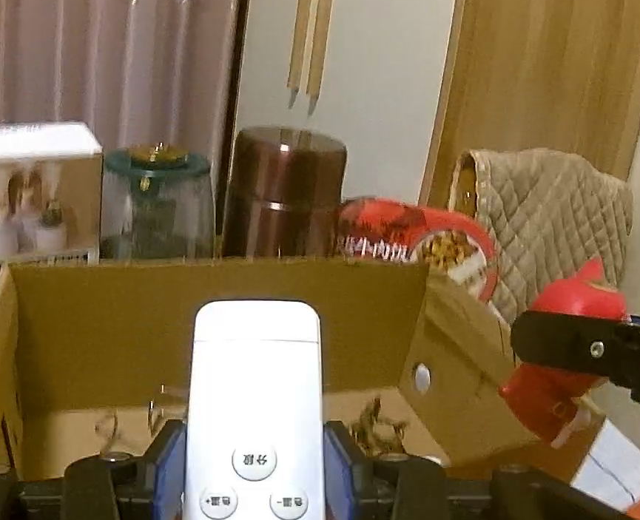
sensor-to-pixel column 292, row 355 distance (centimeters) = 16.0
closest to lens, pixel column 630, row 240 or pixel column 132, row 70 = pixel column 630, row 240
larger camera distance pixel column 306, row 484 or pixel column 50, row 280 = pixel column 50, row 280
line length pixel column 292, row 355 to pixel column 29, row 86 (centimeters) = 129.8
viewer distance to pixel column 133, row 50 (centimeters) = 120.3
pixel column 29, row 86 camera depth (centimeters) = 116.4
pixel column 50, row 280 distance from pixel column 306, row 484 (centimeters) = 27.3
